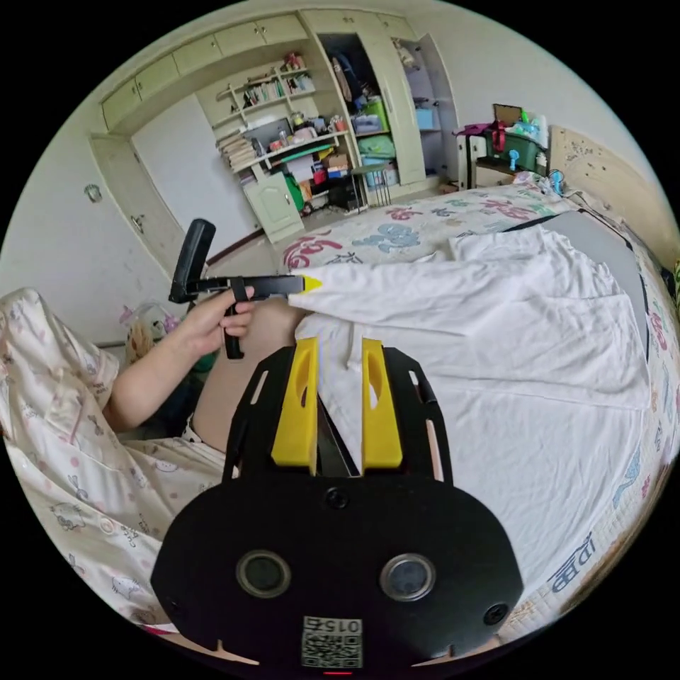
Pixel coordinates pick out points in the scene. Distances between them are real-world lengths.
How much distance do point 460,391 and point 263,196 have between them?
292.1 centimetres

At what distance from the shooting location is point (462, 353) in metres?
0.287

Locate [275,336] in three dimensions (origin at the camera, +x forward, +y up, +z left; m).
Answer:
(0.408, 0.019, 0.139)

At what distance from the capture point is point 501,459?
0.183 meters

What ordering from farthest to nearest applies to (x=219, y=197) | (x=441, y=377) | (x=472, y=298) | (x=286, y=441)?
(x=219, y=197) → (x=472, y=298) → (x=441, y=377) → (x=286, y=441)

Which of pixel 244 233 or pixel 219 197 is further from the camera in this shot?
pixel 244 233

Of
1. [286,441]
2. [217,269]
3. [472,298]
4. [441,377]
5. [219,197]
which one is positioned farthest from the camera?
[217,269]

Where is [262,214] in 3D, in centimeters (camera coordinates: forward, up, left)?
(221.5, 174.3, 105.8)

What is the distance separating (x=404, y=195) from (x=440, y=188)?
67.9 centimetres

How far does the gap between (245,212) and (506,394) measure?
3.614 metres

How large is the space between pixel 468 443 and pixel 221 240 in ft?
12.328

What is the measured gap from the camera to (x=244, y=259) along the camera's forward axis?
8.599 ft

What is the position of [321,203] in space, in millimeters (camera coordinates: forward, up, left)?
(2804, 2339, 337)

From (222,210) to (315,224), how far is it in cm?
151.6

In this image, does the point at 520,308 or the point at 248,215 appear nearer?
the point at 520,308

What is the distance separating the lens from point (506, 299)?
0.318 metres

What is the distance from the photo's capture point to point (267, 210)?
2.197 meters

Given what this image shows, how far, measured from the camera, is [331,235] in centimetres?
69.0

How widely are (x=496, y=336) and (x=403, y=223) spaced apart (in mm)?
599

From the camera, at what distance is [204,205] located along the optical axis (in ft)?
7.061

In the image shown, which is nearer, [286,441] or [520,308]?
[286,441]

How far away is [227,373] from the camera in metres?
0.391

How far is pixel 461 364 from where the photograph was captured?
0.277 metres
